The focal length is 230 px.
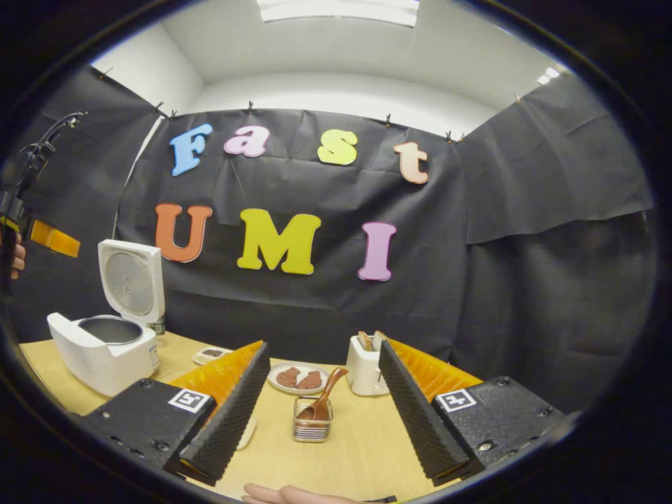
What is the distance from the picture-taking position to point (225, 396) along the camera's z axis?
70mm

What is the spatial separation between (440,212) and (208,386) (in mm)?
1200

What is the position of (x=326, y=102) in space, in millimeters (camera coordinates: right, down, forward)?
(-42, -1131, 1180)

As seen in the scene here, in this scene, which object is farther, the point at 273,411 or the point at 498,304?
the point at 498,304

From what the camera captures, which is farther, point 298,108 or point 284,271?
point 298,108

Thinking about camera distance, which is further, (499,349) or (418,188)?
(418,188)

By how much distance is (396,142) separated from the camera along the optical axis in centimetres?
110.4

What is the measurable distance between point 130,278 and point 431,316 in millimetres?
1204

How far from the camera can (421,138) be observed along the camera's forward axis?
1.125m

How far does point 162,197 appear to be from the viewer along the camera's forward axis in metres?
0.845

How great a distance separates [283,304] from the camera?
965 millimetres

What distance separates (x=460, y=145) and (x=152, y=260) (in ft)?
5.376

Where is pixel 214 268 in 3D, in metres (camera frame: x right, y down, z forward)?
(-0.555, 0.084, 0.921)

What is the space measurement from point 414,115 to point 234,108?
121.9cm

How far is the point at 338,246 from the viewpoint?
1.018 metres

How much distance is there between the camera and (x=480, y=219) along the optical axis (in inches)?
37.15

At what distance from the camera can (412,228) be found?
1041 millimetres

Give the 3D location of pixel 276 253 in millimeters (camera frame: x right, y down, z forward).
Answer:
(-266, 8, 976)

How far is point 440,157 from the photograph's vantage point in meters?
1.110

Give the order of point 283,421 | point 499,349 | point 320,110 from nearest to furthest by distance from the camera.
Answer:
point 283,421 < point 499,349 < point 320,110

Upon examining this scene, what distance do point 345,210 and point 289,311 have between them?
0.578 metres

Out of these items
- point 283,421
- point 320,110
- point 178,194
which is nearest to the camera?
point 283,421

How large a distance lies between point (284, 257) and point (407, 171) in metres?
0.800
